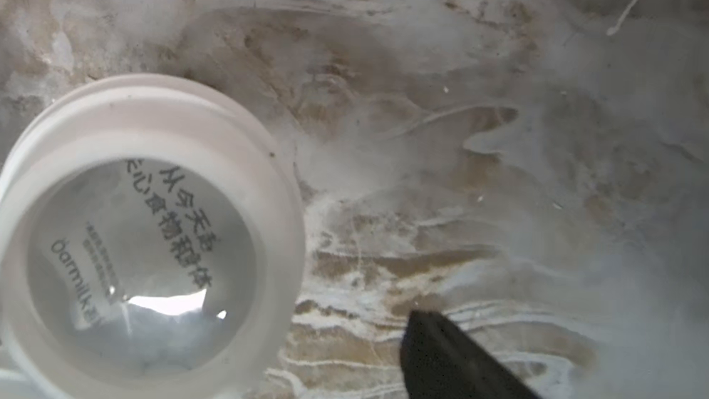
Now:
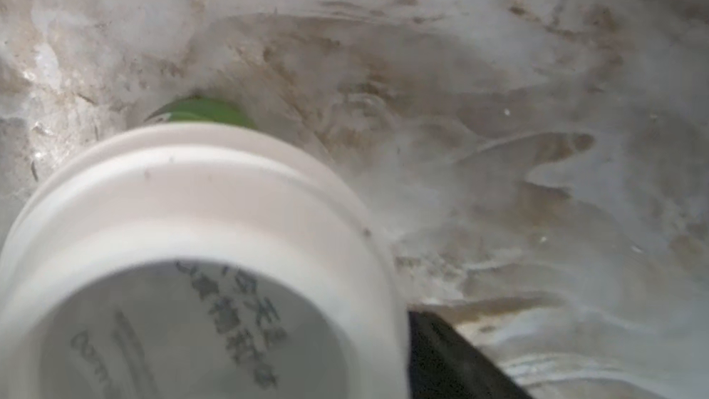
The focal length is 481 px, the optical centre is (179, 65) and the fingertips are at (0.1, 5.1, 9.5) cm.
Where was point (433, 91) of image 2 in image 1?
[385, 72]
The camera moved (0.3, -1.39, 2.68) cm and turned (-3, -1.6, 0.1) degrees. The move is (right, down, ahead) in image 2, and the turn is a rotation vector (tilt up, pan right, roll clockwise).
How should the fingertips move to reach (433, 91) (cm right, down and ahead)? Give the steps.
In image 1: (385, 72)
Lens distortion: small
Corrected for the turn = (385, 72) rotated by (3, 1.6, -0.1) degrees = (401, 46)
Disparity in y = 46 - 91 = -45 px
Pixels from centre = 46 - 65 = -19 px
Depth = (focal length * move down - pixels from centre * move ahead) / disparity = (481 * (-1.39) - (-19) * 2.68) / (-45) = (-668.59 - (-50.92)) / (-45) = -617.67 / (-45) = 13.7 cm
Right of the camera = (x - centre x) * depth / focal length = (433 - 179) * 13.7 / 481 = 7.2 cm
Down from the camera = (y - centre y) * depth / focal length = (91 - 65) * 13.7 / 481 = 0.7 cm
From the fingertips = (right, down, depth) - fingertips = (7.2, 0.7, 13.7) - (0.1, 5.1, 9.5) = (7.1, -4.4, 4.2) cm
Would closing now pinch that exact spot? no
